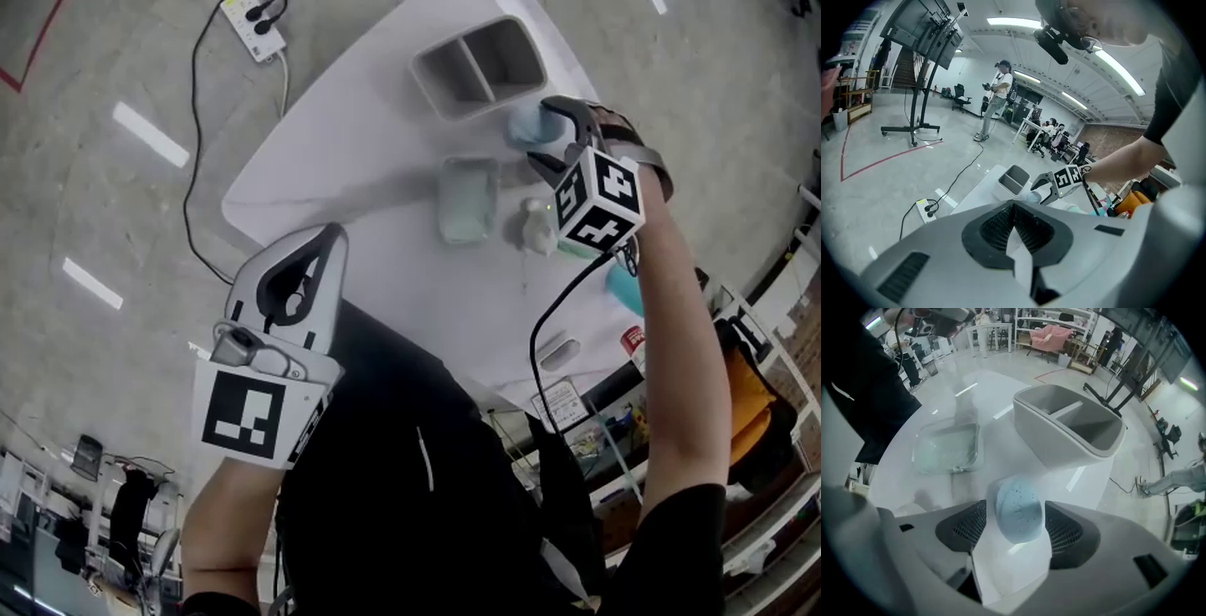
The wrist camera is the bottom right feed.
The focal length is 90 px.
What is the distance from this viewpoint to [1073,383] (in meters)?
1.036

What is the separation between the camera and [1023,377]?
3.229 feet

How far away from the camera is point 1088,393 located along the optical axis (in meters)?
0.970
